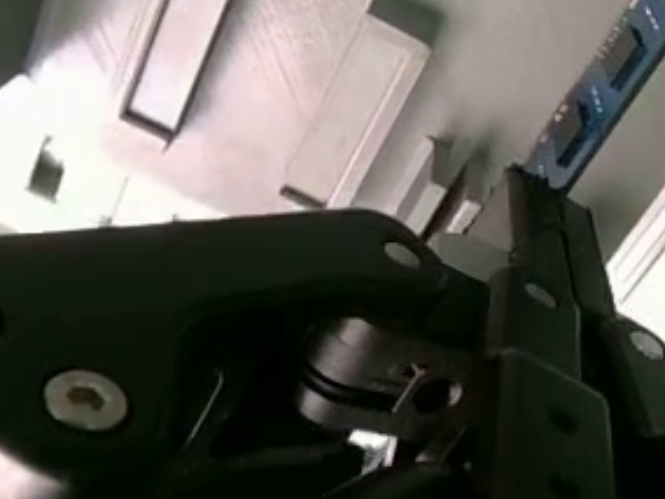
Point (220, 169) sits 25.7 centimetres from the camera.
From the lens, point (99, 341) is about 8.4 centimetres away.
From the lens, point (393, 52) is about 22.2 centimetres away.
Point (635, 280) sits 25.9 centimetres from the camera.
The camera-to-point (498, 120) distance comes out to 23.8 centimetres.
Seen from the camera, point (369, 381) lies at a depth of 11.2 centimetres.
